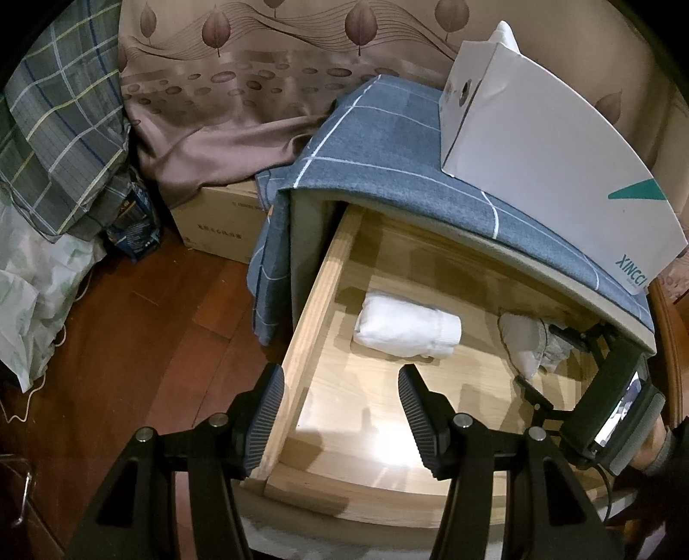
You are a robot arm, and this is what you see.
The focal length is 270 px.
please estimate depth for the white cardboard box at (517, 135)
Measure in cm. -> roughly 12.3 centimetres
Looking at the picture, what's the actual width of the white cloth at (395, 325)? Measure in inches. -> roughly 1.9 inches
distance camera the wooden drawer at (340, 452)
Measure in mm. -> roughly 198 millimetres
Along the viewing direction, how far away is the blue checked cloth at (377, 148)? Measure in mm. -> roughly 172 millimetres
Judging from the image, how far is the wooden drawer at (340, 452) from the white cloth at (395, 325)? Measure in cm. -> roughly 11.8 centimetres
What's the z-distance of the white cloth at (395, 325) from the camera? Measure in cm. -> roughly 21.1 centimetres
